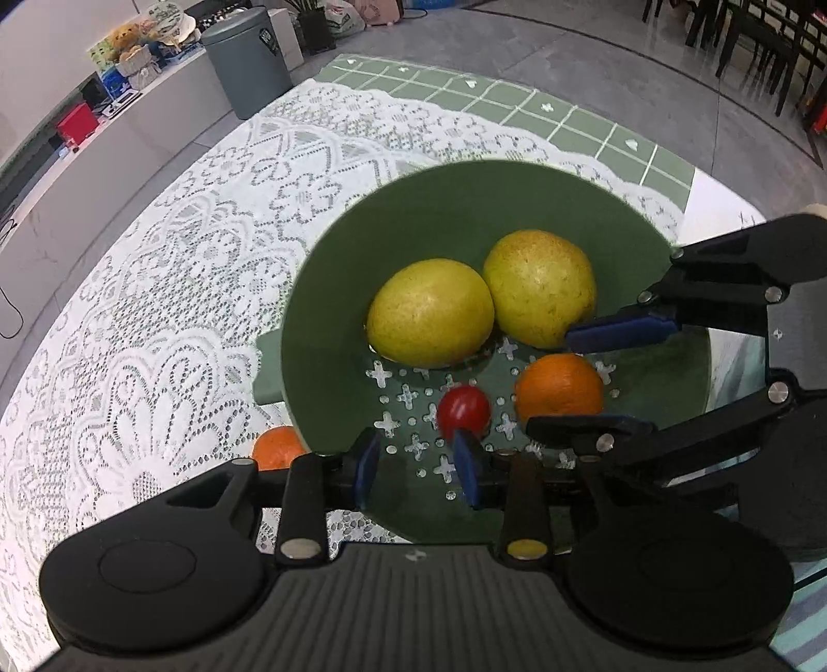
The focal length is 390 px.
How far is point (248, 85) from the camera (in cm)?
104.0
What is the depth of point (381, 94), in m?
0.385
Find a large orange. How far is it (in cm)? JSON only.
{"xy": [561, 383], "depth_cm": 16.6}
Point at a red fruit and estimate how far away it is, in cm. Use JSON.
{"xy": [463, 407], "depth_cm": 18.6}
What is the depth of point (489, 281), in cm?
20.7
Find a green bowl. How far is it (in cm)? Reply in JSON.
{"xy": [320, 365], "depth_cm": 17.9}
